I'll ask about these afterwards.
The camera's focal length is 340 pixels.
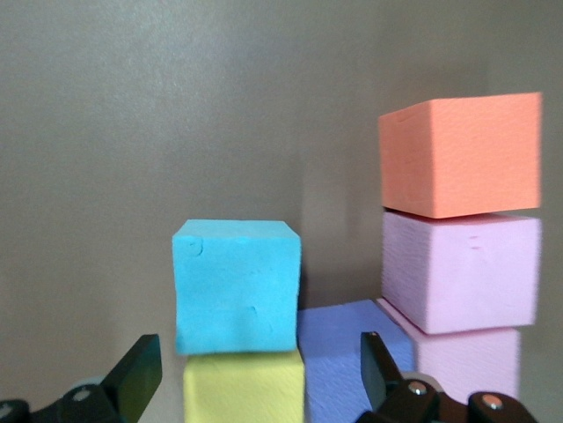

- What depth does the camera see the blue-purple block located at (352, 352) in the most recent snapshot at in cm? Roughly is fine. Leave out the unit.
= 18
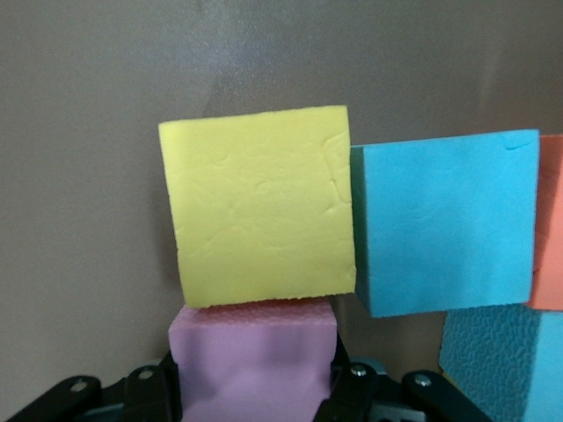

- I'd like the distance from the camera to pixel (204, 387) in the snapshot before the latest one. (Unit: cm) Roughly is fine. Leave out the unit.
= 16
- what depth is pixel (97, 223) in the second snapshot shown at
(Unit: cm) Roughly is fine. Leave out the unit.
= 17
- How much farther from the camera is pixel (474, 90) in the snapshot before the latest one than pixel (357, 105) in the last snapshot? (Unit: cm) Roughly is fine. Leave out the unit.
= 7
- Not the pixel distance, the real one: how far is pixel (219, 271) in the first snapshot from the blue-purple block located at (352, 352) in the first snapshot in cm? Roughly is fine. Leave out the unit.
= 8
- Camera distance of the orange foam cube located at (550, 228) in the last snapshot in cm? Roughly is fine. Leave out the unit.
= 11
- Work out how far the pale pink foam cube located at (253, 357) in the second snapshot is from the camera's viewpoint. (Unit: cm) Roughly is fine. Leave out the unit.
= 11
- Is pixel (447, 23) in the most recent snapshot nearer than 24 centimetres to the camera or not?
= yes
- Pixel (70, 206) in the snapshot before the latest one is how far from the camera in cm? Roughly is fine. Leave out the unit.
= 21
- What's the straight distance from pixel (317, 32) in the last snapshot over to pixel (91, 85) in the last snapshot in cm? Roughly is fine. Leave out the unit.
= 11
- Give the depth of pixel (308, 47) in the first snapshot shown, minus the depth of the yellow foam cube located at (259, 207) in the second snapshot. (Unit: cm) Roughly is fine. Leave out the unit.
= 11
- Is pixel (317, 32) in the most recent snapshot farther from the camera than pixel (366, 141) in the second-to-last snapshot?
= no
